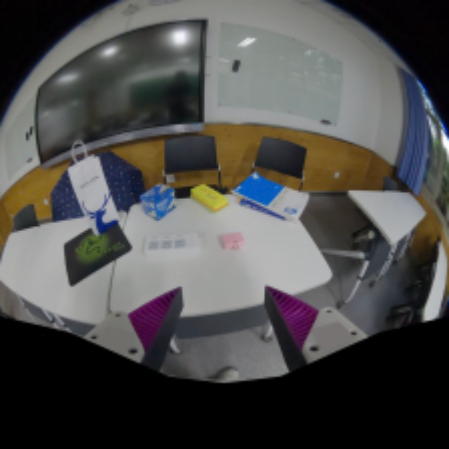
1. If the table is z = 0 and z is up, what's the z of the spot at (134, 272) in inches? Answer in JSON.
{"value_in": 0.0}
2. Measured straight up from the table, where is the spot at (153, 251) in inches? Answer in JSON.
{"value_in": 1.1}
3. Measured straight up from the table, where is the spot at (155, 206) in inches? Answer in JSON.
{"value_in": 2.8}
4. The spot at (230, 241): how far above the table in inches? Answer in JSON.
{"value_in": 0.7}
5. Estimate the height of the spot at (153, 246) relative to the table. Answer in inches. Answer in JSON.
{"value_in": 1.2}
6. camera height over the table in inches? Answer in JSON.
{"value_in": 17.5}
